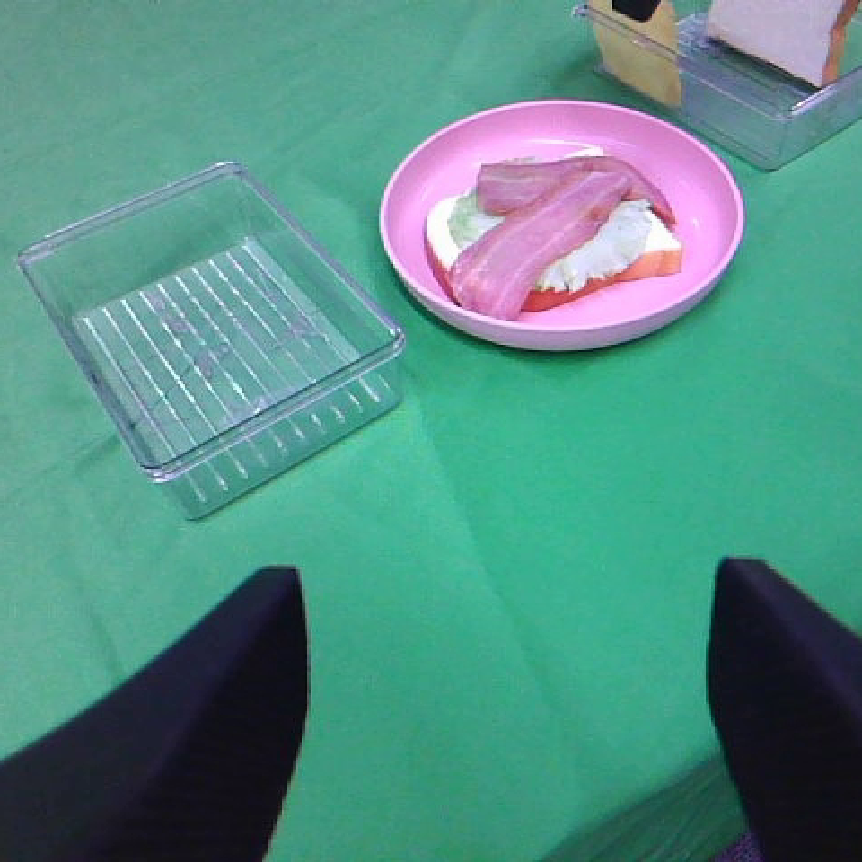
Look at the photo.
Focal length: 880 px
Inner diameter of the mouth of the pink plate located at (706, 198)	0.198 metres
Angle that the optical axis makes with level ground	51 degrees
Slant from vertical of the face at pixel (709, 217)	48 degrees
